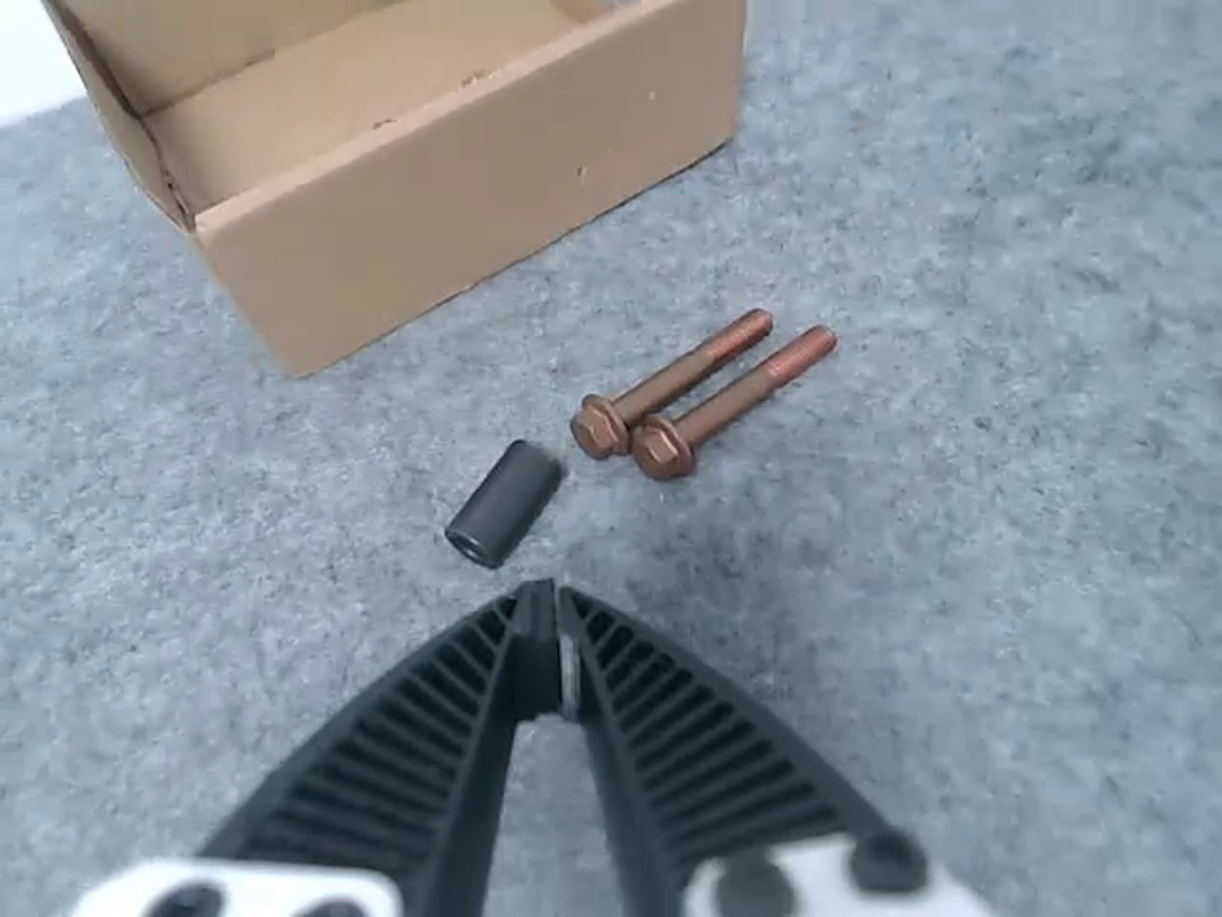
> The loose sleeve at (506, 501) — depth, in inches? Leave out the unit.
9.3
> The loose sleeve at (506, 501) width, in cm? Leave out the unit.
1.7
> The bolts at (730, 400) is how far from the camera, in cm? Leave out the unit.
25.4
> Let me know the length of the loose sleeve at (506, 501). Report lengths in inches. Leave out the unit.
1.5
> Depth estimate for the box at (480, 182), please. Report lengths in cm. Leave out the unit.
27.0
